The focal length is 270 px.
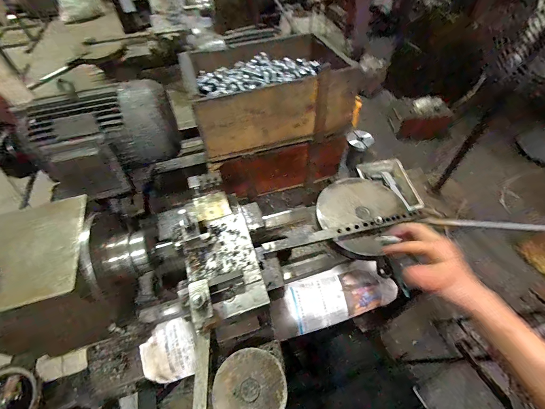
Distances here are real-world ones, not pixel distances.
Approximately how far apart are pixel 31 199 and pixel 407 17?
8.385 feet

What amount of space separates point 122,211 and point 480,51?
2.062 m

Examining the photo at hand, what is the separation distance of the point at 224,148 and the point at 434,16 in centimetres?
198.0

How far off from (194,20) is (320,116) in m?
1.109

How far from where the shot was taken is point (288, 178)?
758mm

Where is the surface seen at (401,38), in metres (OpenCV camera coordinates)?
(1.048, -1.347, 2.194)

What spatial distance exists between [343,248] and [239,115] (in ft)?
1.110

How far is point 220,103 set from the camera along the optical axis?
0.533 metres

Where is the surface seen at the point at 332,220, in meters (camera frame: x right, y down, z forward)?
(0.122, 0.033, 0.552)

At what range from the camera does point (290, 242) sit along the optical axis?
51.0 cm

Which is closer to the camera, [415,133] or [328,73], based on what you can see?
[328,73]

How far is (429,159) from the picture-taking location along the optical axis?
190.7 centimetres

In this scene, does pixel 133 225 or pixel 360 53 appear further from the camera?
pixel 360 53

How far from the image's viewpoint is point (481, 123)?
1.599 metres

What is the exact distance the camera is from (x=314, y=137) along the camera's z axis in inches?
25.43

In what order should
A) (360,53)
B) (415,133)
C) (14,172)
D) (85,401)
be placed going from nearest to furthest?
1. (85,401)
2. (14,172)
3. (415,133)
4. (360,53)

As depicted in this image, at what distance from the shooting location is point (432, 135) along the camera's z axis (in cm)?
184.9

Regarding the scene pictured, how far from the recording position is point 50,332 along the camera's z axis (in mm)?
525

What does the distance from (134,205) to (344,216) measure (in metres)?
0.487

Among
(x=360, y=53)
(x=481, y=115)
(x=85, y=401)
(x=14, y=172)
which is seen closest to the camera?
(x=85, y=401)

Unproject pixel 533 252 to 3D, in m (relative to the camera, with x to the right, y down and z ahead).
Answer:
(1.322, 0.243, 1.368)

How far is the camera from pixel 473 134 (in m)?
1.646

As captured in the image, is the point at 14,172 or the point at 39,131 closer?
the point at 39,131
